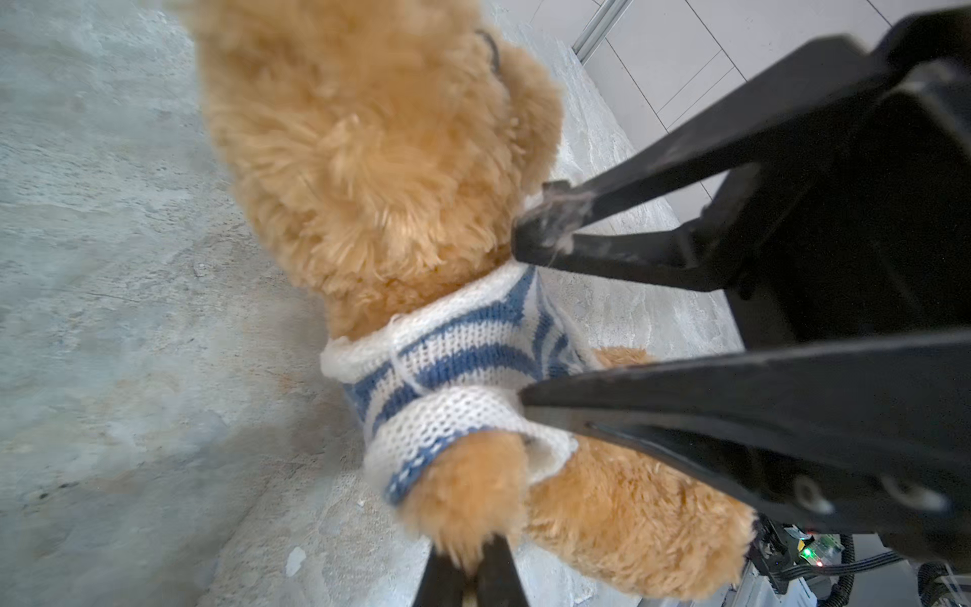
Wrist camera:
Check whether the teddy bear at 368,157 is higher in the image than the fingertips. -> yes
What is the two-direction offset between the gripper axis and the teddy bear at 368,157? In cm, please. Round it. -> 2 cm to the left / 8 cm up
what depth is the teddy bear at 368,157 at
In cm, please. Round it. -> 8 cm
